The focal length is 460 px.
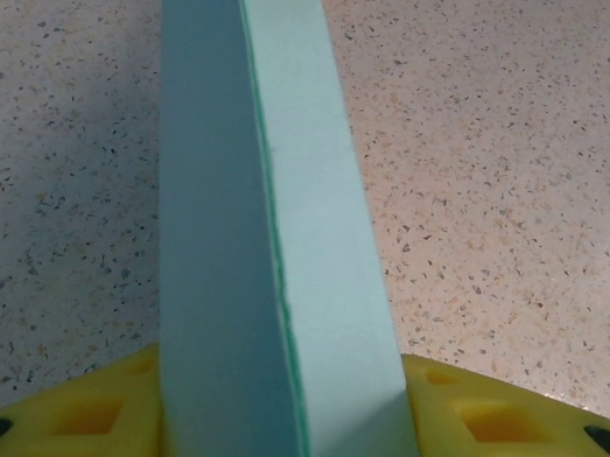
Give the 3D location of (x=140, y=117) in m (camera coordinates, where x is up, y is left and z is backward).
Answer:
(0.054, 0.079, -0.213)

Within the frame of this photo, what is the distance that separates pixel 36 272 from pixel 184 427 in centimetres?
14.4

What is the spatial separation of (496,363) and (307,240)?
14.5 cm

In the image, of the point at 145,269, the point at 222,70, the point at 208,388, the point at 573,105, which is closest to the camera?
the point at 208,388

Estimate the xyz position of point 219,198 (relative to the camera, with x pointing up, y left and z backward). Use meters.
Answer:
(0.005, 0.014, -0.076)

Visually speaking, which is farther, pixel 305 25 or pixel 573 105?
pixel 573 105

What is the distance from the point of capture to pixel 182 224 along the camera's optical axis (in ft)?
0.253

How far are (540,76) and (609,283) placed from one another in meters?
0.123

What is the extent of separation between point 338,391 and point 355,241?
0.079 feet

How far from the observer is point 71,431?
62mm

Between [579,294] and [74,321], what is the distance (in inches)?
8.29

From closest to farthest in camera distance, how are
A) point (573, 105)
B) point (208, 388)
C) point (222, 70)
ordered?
point (208, 388) → point (222, 70) → point (573, 105)

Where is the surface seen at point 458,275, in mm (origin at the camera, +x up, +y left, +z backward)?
(-20, -66, -199)

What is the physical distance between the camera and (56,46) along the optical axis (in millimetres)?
225

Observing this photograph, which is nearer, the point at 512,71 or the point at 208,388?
the point at 208,388

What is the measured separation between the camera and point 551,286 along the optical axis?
0.203m

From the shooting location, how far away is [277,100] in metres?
0.082

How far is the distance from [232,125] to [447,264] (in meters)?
0.146

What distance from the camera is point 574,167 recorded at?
23.3 cm

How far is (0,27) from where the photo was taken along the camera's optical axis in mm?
226

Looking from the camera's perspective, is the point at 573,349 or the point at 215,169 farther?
the point at 573,349

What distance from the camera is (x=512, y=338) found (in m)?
0.190

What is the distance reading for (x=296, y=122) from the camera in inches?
3.23
